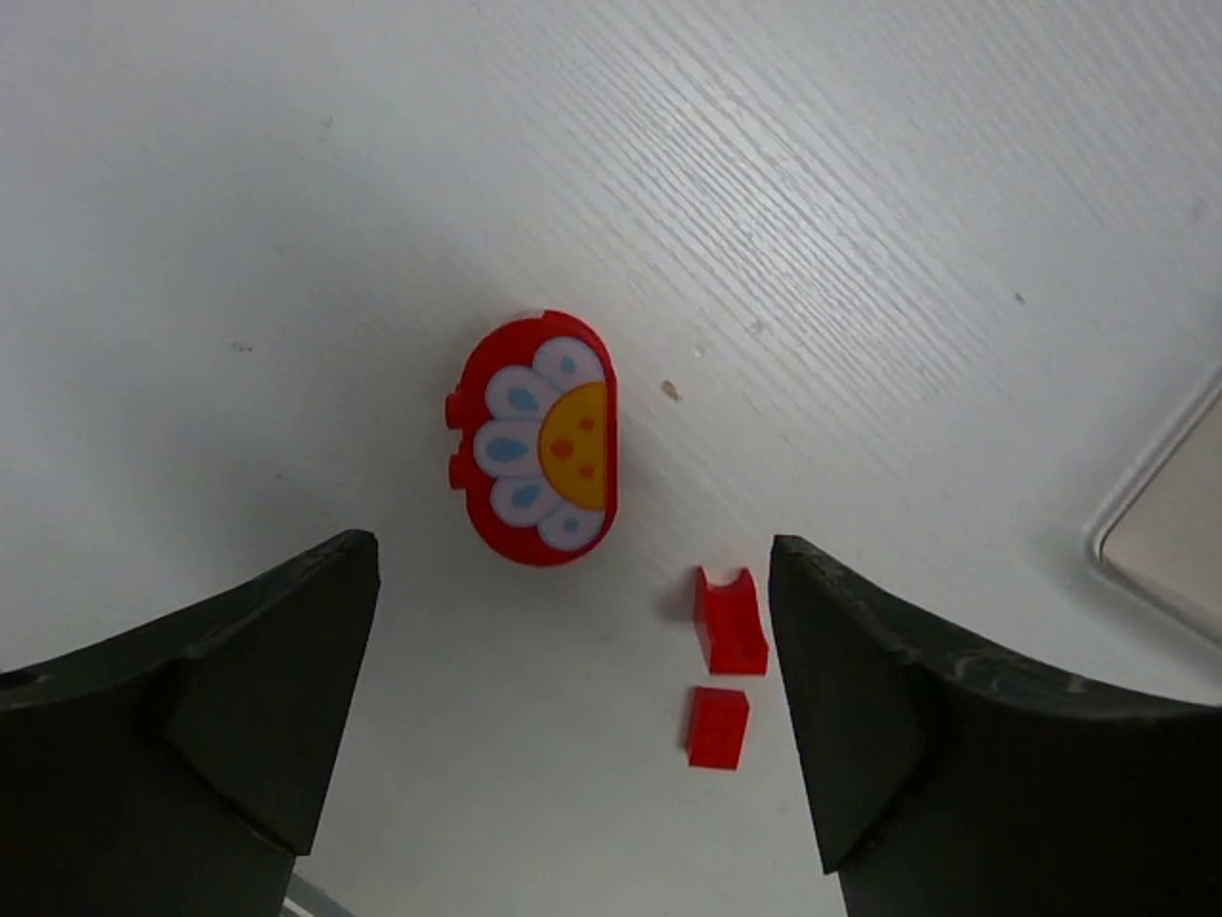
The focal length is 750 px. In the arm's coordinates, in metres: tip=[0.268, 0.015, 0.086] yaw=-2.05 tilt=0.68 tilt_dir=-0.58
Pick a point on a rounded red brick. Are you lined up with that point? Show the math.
Rounded red brick: pixel (539, 438)
Going straight down, the gripper lands at: (564, 499)
Offset right in the image ~ -0.006 m
Offset up in the image ~ 0.015 m
Image right, in the arm's axes = (cos(yaw), sin(yaw)) = (cos(-2.05), sin(-2.05)) = (-0.461, -0.887)
Image up, in the arm's axes = (-sin(yaw), cos(yaw)) = (0.887, -0.461)
Move = offset right * image right + offset up * image up = -0.006 * (-0.461, -0.887) + 0.015 * (0.887, -0.461) = (0.016, -0.002) m
Target = tip + move = (0.268, 0.015) + (0.016, -0.002) = (0.284, 0.013) m
Distance to move = sqrt(0.016**2 + (-0.002)**2) = 0.016 m
Lined up (within 0.02 m)? 0.016 < 0.02, so yes
